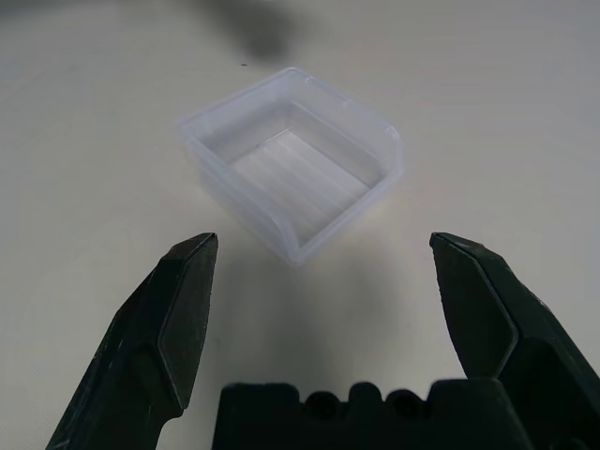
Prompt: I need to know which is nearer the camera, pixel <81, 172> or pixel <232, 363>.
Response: Pixel <232, 363>.

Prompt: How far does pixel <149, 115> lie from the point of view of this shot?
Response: About 29.3 cm.

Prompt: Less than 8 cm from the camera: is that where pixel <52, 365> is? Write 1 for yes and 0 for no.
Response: 0

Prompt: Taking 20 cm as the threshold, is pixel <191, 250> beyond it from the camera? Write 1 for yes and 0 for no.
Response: 0

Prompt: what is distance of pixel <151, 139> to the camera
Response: About 27.8 cm.

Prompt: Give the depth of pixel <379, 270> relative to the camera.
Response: About 22.1 cm.

